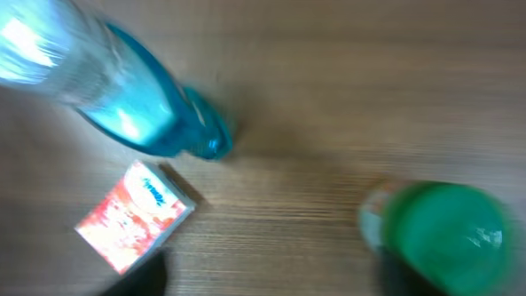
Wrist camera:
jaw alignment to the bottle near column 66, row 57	Left: 6.0 centimetres, then up: 6.3 centimetres
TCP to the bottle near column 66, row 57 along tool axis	1.7 centimetres
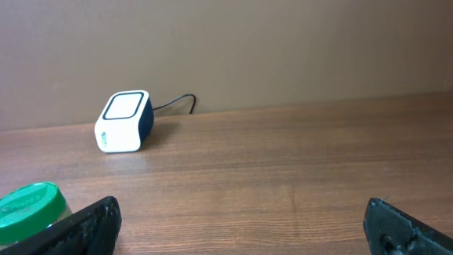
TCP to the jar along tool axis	11.9 centimetres
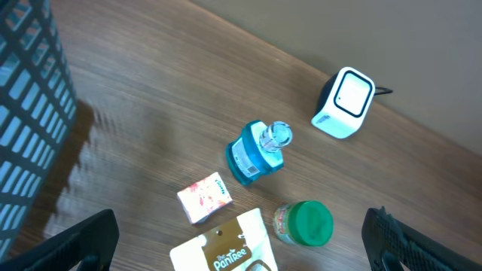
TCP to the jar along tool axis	19.9 centimetres
